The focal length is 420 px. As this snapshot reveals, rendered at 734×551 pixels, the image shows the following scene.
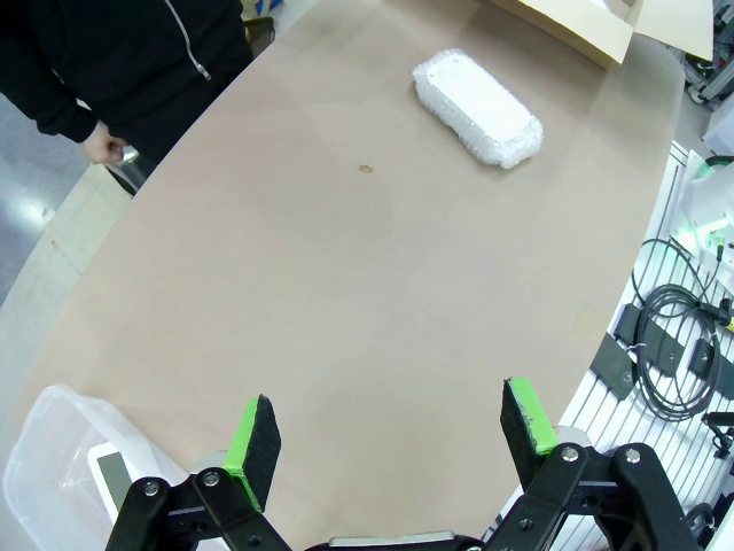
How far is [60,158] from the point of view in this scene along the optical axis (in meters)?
1.52

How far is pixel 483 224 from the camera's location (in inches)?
18.79

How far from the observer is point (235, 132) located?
0.51 meters

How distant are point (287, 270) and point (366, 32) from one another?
0.37 metres

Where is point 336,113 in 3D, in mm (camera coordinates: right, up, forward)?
(-38, 218, 511)

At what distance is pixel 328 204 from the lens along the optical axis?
0.48m

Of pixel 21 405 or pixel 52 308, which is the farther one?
pixel 52 308

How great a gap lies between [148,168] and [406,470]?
1.06m

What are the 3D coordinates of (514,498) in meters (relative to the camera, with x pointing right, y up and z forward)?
(0.221, -0.324, 0.531)

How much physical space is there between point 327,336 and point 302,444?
12.3cm

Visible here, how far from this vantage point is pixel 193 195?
48.9 cm

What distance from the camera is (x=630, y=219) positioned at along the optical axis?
0.48 metres

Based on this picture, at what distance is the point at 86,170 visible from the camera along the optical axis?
1.50 meters

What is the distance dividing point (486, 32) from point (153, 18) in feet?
1.61

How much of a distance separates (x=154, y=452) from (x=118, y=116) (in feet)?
1.63

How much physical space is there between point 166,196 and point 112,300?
0.494ft

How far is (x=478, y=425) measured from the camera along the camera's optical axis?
430 millimetres

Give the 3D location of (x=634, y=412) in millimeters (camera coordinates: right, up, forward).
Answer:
(444, -218, 561)

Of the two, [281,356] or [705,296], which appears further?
[705,296]

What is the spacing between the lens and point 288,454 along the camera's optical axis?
42.5 cm

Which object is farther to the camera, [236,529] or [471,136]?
[471,136]

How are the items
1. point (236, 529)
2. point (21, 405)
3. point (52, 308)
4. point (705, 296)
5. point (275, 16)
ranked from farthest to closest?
point (275, 16)
point (52, 308)
point (705, 296)
point (21, 405)
point (236, 529)

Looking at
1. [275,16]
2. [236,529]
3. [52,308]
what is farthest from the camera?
[275,16]
